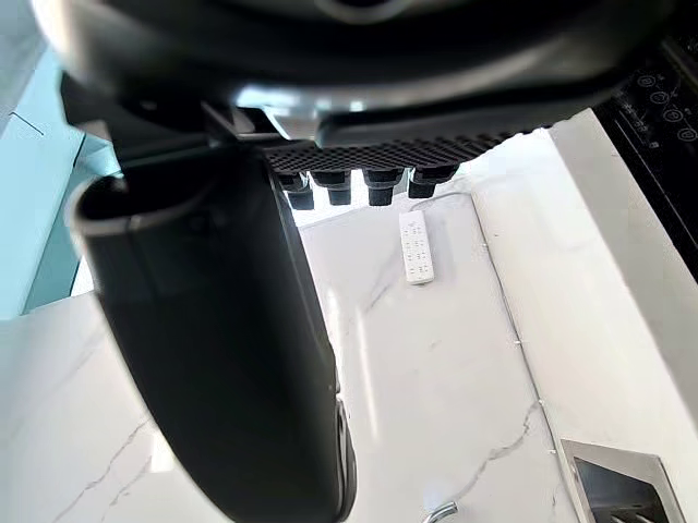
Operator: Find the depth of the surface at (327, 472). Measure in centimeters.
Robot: 6.6cm.
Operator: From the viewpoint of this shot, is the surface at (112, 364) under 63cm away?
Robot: Nope.
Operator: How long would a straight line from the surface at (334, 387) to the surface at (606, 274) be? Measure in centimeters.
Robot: 28.1cm.
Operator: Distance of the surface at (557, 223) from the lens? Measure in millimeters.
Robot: 344mm.
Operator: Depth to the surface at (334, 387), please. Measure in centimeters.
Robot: 7.6cm.
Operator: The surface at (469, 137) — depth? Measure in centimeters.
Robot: 6.4cm.
